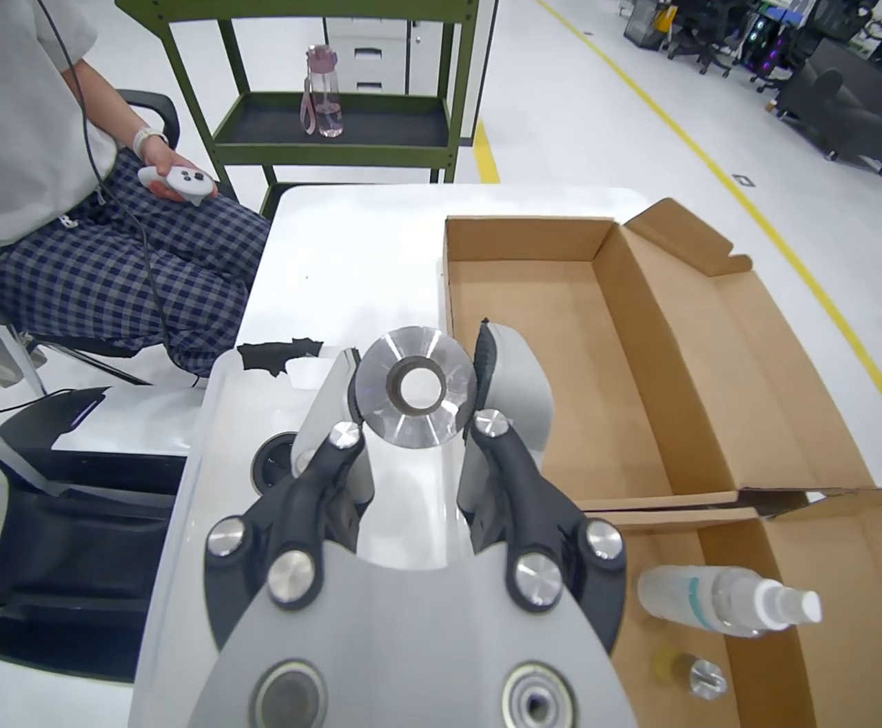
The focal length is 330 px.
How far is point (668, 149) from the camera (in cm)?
191.3
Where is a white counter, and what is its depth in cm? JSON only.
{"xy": [344, 227], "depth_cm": 47.8}
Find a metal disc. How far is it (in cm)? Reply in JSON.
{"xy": [444, 421], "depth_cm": 10.4}
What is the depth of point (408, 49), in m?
1.491
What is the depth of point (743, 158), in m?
1.954
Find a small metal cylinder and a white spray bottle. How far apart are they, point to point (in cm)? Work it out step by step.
Small metal cylinder: pixel (706, 678), depth ≈ 18.8 cm
White spray bottle: pixel (710, 596), depth ≈ 18.0 cm
Offset across the image ≈ 7.0 cm
Depth offset = 18.8 − 18.0 = 0.8 cm
Straight-line distance = √(offset across the image² + depth offset²) = √(7.0² + 0.8²) = 7.0 cm
